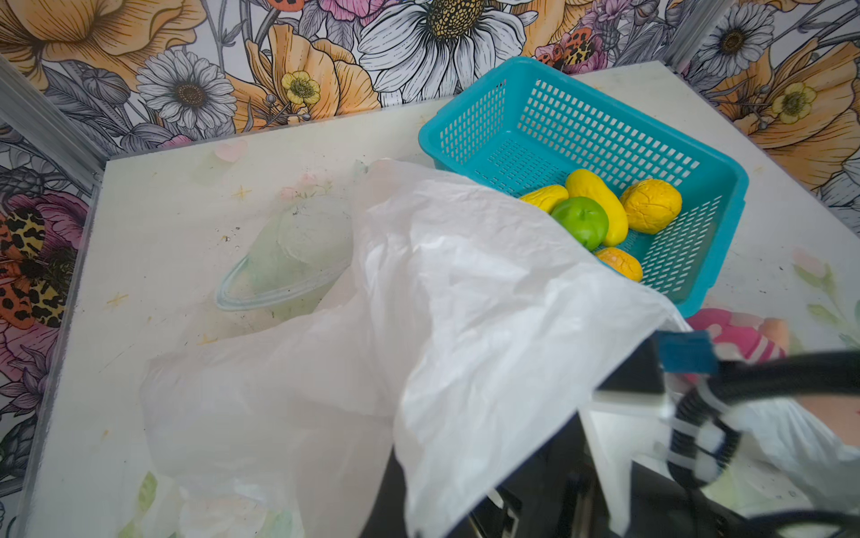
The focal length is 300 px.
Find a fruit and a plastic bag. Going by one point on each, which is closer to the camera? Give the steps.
Fruit: at (578, 214), depth ≈ 38.0 cm
Plastic bag: at (473, 326), depth ≈ 6.1 cm
Depths: 6.1 < 38.0
Answer: plastic bag
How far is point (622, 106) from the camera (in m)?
0.43
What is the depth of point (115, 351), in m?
0.35
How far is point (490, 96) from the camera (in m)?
0.47
